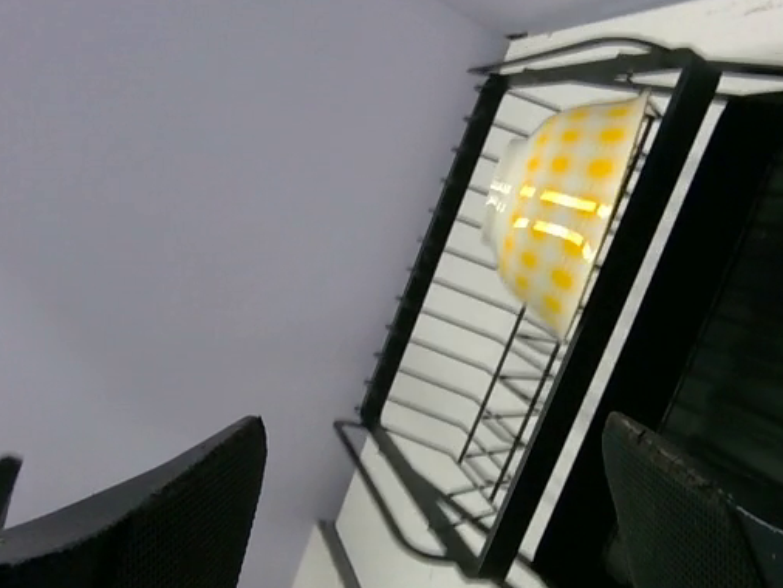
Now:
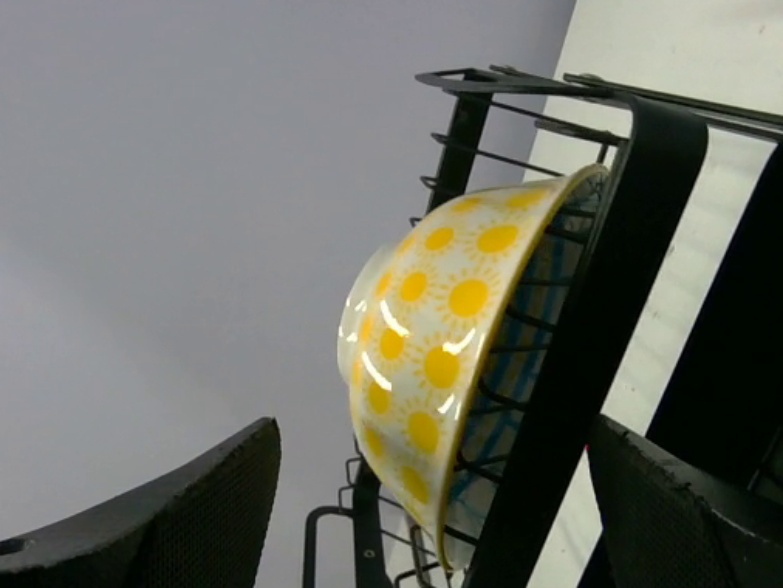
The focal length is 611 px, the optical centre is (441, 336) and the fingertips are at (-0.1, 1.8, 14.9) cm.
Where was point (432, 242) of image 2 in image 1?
[566, 137]
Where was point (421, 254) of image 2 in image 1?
[560, 145]
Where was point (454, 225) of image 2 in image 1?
[577, 127]
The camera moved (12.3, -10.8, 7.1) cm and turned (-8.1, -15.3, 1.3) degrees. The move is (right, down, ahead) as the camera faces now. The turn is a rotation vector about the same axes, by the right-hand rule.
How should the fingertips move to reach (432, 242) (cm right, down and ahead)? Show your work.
Same point in image 1: (566, 137)
Lens distortion: small
With the camera's turn undone = (566, 137) rotated by (8.1, 15.3, -1.3) degrees = (759, 4)
Disparity in x = 759 - 432 = 327 px
Pixels from centre = 759 - 441 = 318 px
Depth = (focal length * move right - pixels from centre * move ahead) / disparity = (611 * 12.3 - 318 * 7.1) / 327 = (7515.3 - 2257.8) / 327 = 5257.5 / 327 = 16.1 cm
Right of the camera = (x - centre x) * depth / focal length = (432 - 441) * 16.1 / 611 = -0.2 cm
Down from the camera = (y - centre y) * depth / focal length = (242 - 336) * 16.1 / 611 = -2.5 cm
Offset = (right, down, depth) - fingertips = (-0.2, -2.5, 16.1) - (-0.1, 1.8, 14.9) = (-0.1, -4.3, 1.2) cm
Between the fingers? no
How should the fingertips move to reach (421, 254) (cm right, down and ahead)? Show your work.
Same point in image 1: (560, 145)
Lens distortion: small
With the camera's turn undone = (560, 145) rotated by (8.1, 15.3, -1.3) degrees = (751, 15)
Disparity in x = 751 - 421 = 330 px
Pixels from centre = 751 - 441 = 310 px
Depth = (focal length * move right - pixels from centre * move ahead) / disparity = (611 * 12.3 - 310 * 7.1) / 330 = (7515.3 - 2201) / 330 = 5314.3 / 330 = 16.1 cm
Right of the camera = (x - centre x) * depth / focal length = (421 - 441) * 16.1 / 611 = -0.5 cm
Down from the camera = (y - centre y) * depth / focal length = (254 - 336) * 16.1 / 611 = -2.2 cm
Offset = (right, down, depth) - fingertips = (-0.5, -2.2, 16.1) - (-0.1, 1.8, 14.9) = (-0.4, -4.0, 1.2) cm
Between the fingers? no
